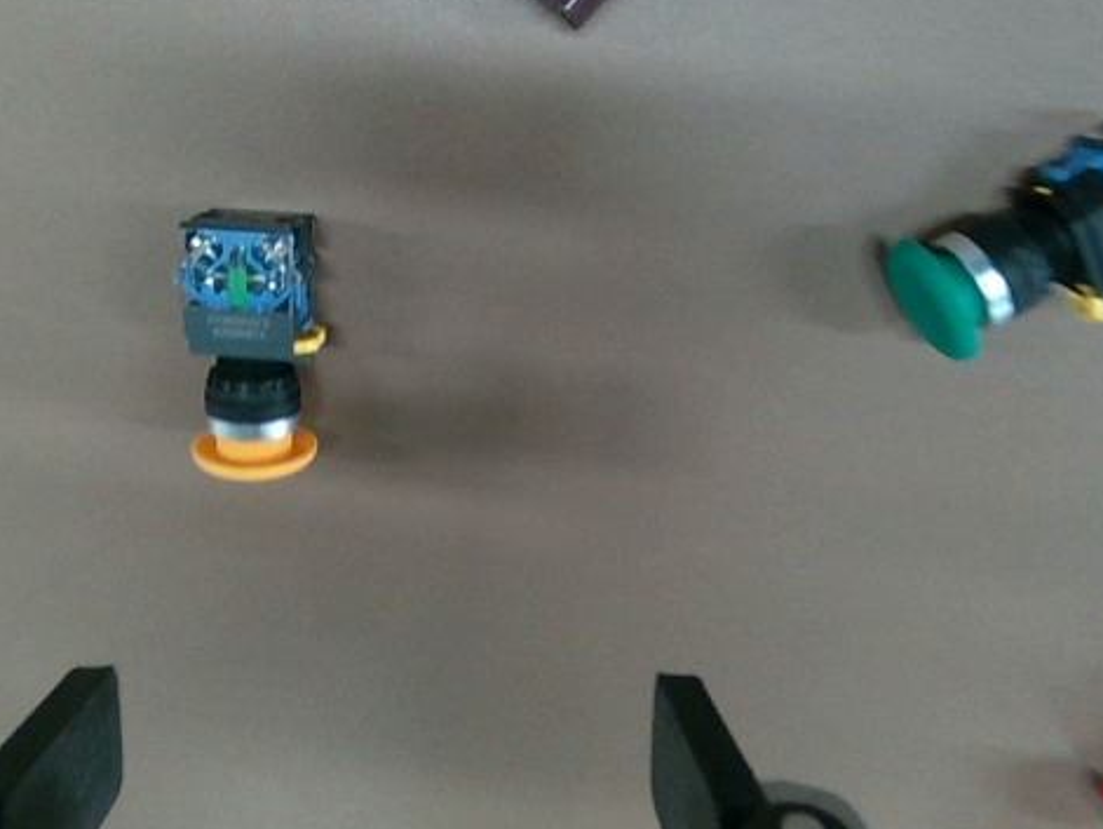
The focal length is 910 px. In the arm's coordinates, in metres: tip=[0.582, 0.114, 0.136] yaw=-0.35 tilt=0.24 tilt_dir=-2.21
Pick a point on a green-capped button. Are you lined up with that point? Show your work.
Green-capped button: at (935, 290)
Where the gripper would land: (446, 396)
Offset right in the image ≈ 0.138 m
Offset up in the image ≈ 0.045 m
Image right, in the arm's axes = (cos(yaw), sin(yaw)) = (cos(-0.35), sin(-0.35)) = (0.939, -0.343)
Image up, in the arm's axes = (-sin(yaw), cos(yaw)) = (0.343, 0.939)
Move = offset right × image right + offset up × image up = 0.138 × (0.939, -0.343) + 0.045 × (0.343, 0.939) = (0.145, -0.005) m
New position = tip + move = (0.582, 0.114) + (0.145, -0.005) = (0.727, 0.109) m
Distance to move = √(0.145² + (-0.005)²) = 0.145 m
Lined up (within 0.02 m)? 0.145 ≥ 0.02, so no
